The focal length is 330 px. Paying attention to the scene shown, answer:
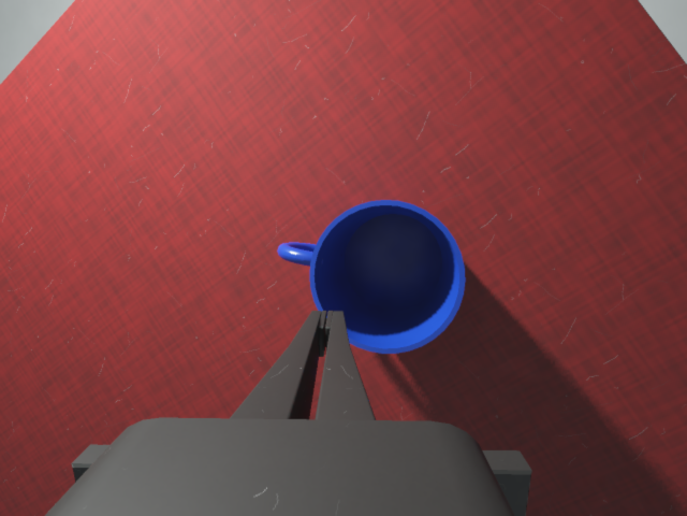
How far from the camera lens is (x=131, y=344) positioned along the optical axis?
350 mm

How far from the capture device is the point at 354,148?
0.289 meters

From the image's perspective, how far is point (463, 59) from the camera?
266mm

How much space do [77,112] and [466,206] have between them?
39.8cm

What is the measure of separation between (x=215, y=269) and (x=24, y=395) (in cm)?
29.5

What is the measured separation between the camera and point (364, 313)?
260 millimetres

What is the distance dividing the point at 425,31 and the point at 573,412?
335mm

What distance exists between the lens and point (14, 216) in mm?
367

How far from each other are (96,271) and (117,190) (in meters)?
0.090

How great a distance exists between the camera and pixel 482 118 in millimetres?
267

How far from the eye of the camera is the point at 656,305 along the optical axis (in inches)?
9.98

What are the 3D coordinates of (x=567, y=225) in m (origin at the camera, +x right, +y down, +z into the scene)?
(0.177, -0.026, 0.261)

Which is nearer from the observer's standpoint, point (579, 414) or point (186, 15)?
point (579, 414)

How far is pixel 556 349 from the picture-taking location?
0.270m

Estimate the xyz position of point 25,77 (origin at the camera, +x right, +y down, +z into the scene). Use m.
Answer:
(-0.338, -0.191, 0.350)

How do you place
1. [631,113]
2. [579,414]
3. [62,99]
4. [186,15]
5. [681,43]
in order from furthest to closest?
[681,43], [62,99], [186,15], [579,414], [631,113]

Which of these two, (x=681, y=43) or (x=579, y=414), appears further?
(x=681, y=43)
